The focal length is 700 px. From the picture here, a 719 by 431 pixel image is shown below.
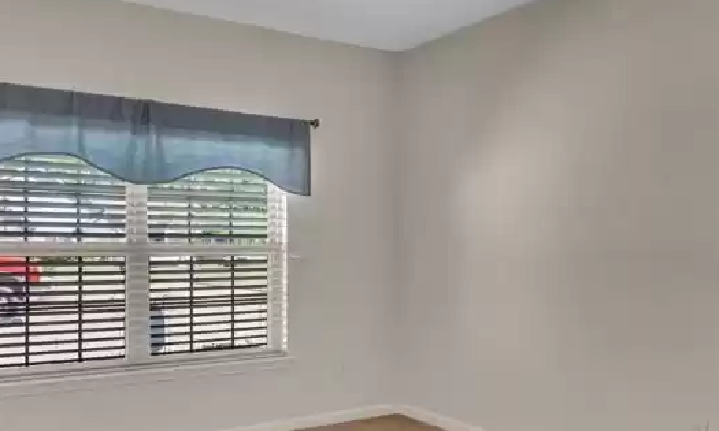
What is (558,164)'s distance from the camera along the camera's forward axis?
390cm

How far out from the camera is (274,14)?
4.14 metres

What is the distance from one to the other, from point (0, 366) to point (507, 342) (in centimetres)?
280

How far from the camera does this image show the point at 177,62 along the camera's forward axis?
4021mm

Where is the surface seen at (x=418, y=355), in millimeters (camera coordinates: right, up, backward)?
(393, -949, -4773)

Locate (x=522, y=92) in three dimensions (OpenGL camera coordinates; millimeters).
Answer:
(919, 698, -4126)

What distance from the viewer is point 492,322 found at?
4250 millimetres

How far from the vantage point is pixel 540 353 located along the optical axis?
396 cm

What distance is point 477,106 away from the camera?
440 centimetres

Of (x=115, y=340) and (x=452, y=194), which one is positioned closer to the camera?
(x=115, y=340)

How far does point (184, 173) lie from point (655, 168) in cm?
244

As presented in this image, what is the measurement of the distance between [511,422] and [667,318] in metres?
1.18

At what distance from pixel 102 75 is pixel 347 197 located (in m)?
1.75

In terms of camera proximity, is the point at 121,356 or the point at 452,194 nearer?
the point at 121,356

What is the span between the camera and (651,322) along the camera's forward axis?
3.43 meters

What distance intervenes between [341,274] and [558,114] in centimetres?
168

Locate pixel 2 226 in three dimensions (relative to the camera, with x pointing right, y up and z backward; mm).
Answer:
(-1829, -55, -3454)

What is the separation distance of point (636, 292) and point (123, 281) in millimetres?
2676

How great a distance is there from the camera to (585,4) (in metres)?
3.78

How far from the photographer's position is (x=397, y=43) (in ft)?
15.7

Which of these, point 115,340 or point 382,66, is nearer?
point 115,340
